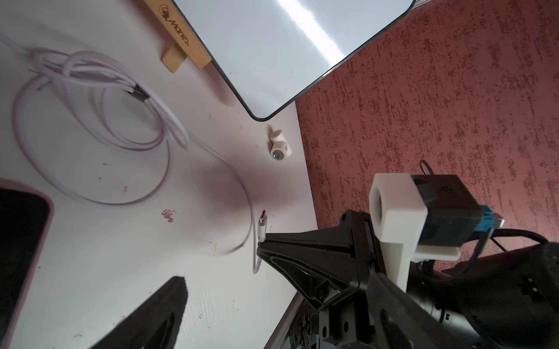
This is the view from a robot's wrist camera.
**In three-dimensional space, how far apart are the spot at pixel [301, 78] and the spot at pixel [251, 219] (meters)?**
about 0.239 m

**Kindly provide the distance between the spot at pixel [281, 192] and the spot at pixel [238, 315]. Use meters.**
about 0.270 m

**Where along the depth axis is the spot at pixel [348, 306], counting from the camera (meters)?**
about 0.164 m

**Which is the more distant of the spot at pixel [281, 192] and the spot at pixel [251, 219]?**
the spot at pixel [281, 192]

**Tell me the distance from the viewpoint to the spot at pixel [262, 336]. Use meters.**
about 0.329 m

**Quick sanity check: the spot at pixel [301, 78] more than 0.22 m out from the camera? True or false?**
true

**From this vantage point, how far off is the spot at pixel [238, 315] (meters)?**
about 0.287 m

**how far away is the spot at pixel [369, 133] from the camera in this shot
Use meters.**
about 0.714 m

